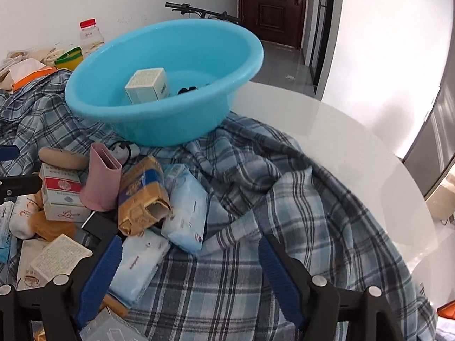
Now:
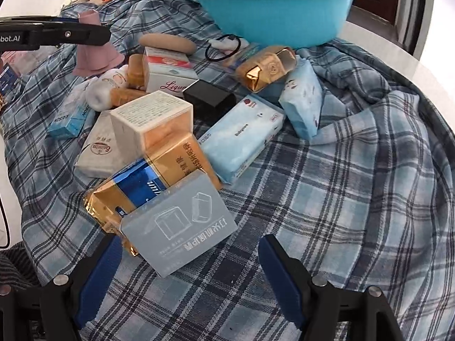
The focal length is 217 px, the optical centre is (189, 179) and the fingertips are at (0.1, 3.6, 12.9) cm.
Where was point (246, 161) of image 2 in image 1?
[144, 286]
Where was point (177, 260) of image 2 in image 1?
out of view
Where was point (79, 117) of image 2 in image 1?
[4, 246]
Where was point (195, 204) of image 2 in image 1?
[110, 336]
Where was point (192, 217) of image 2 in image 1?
out of view
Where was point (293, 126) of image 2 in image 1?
[179, 247]
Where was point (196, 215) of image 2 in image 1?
out of view
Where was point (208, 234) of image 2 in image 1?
out of view
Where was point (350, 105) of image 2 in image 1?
[237, 201]
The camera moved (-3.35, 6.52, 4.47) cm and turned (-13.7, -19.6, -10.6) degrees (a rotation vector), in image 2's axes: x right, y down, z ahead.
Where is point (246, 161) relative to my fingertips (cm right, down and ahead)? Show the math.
Match in image 1: (144, 286)
Lens distortion: too large to triangulate
Estimated depth ≈ 16.3 cm
Right of the camera = (x - centre x) × depth / focal length = (246 - 189) × 16.3 / 217 = 4.3 cm
Down from the camera = (y - centre y) × depth / focal length = (161 - 179) × 16.3 / 217 = -1.4 cm
Offset = (right, down, depth) - fingertips = (4.3, -1.4, 16.3) - (0.1, 3.6, 12.9) = (4.2, -5.0, 3.4) cm
Would the fingertips close on that exact spot? no
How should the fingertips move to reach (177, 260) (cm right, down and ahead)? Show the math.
Match in image 1: out of view, so can't triangulate
Estimated depth ≈ 13.3 cm
Right of the camera ≈ -0.7 cm
Down from the camera ≈ 5.2 cm
Offset = (right, down, depth) - fingertips = (-0.7, 5.2, 13.3) - (0.1, 3.6, 12.9) = (-0.8, 1.6, 0.4) cm
Would the fingertips close on that exact spot? maybe
